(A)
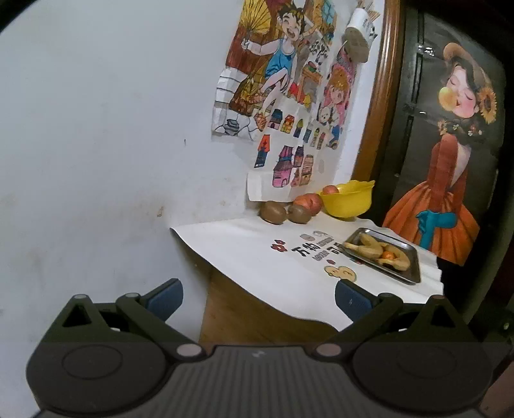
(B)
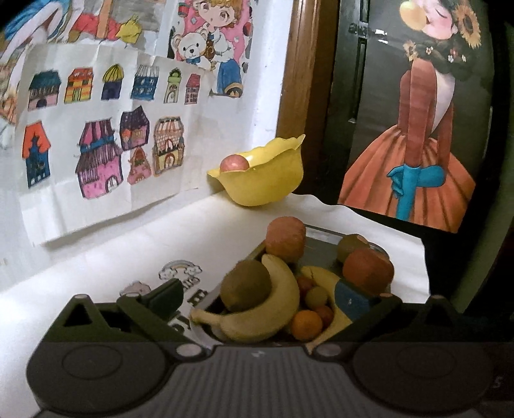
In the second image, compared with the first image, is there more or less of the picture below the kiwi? less
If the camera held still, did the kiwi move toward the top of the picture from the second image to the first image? yes
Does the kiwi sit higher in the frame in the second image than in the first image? no
